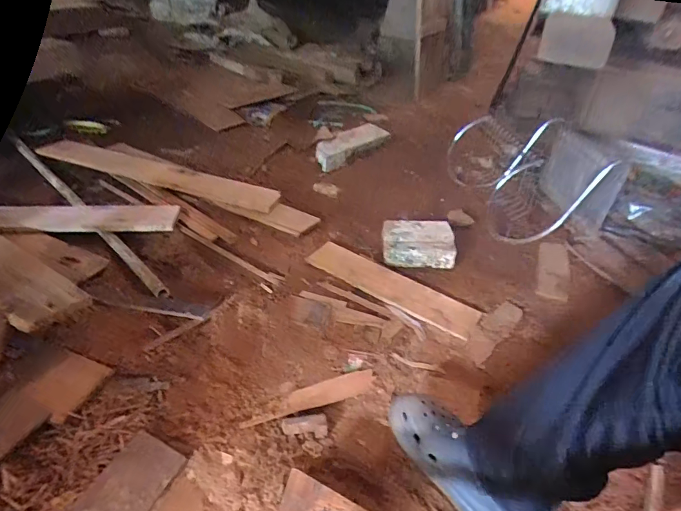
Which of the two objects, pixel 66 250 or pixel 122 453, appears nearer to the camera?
pixel 122 453

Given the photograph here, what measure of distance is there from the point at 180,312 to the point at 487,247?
76.8 cm

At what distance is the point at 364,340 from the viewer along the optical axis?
835 millimetres

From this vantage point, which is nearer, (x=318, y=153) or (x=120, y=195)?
(x=120, y=195)

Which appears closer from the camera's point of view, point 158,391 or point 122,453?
point 122,453

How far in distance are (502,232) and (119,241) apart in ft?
3.26

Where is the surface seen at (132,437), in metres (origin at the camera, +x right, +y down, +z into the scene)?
(-0.312, 0.273, 0.635)

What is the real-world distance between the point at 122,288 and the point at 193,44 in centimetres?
217.6

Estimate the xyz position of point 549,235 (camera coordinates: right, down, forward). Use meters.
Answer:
(0.590, -0.057, 1.199)

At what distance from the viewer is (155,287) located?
88.8 centimetres

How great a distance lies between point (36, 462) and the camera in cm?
60.3

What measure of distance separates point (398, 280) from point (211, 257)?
450mm

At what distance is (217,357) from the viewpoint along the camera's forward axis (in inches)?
31.07

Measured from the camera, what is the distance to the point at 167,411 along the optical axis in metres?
0.69

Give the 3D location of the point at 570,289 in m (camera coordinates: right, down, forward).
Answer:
(0.573, 0.084, 1.056)

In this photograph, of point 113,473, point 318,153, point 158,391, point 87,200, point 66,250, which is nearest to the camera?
point 113,473

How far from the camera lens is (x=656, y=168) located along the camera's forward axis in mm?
1494

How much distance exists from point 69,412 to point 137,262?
0.36m

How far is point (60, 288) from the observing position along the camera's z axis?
764mm

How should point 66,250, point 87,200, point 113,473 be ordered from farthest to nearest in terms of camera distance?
1. point 87,200
2. point 66,250
3. point 113,473

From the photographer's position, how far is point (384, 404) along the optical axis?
2.394 ft

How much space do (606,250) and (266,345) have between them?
98.5 centimetres

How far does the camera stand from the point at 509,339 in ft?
2.84
